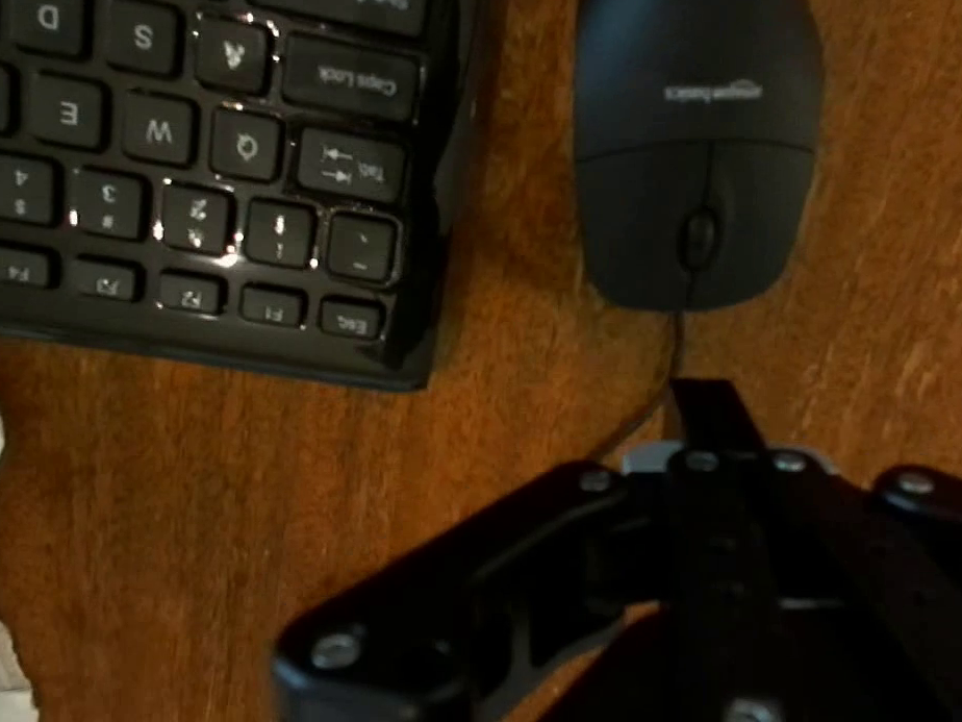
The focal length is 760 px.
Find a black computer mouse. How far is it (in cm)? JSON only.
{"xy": [699, 43], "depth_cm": 17.2}
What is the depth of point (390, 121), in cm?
17.8
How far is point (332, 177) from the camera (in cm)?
17.8
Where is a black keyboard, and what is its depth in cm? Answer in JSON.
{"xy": [180, 137], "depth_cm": 17.3}
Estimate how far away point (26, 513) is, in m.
0.225
